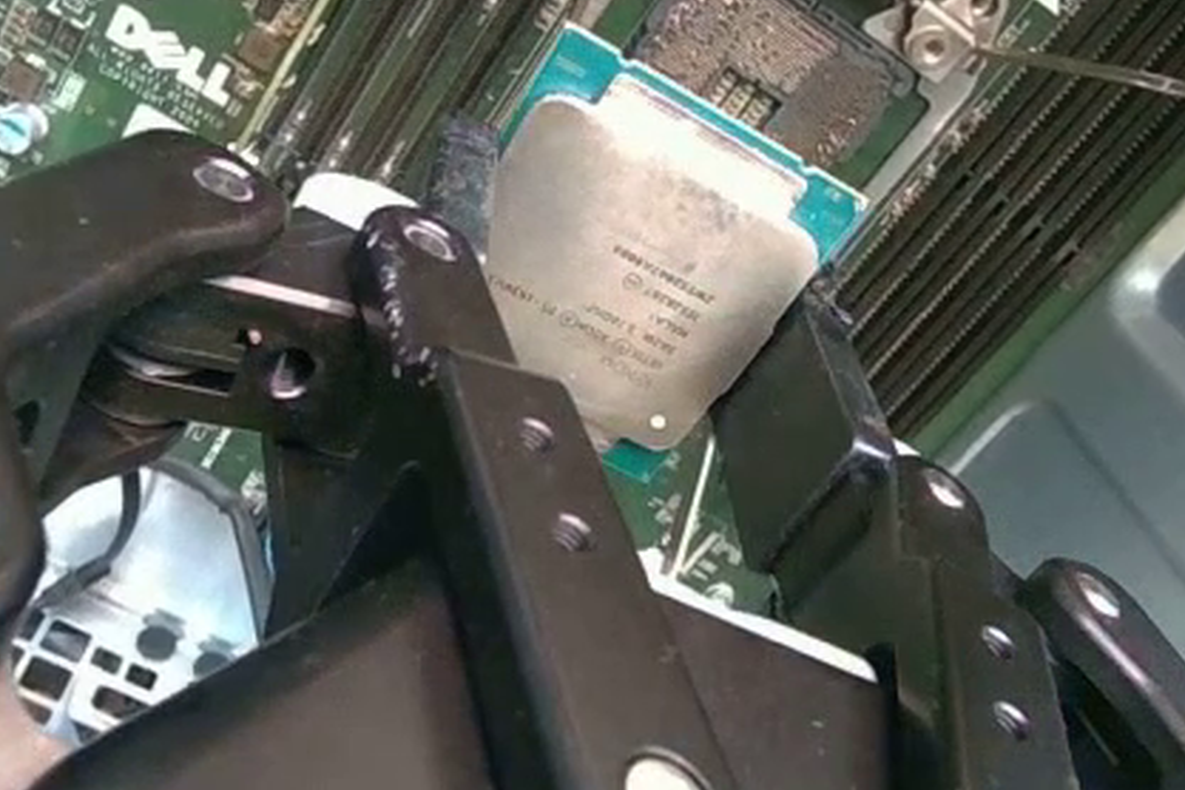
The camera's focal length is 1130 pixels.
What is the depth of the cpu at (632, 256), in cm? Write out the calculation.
Actual span ≈ 4.2 cm
Edge pixels: (494, 174), (765, 336)
Span in pixels = √((765 - 494)² + (336 - 174)²) = 316 px
Distance = focal length · actual span / span in pixels = 1130 · 4.2 / 316 = 15.0 cm
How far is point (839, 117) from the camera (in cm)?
23.0
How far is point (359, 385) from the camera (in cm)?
10.6
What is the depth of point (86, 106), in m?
0.232
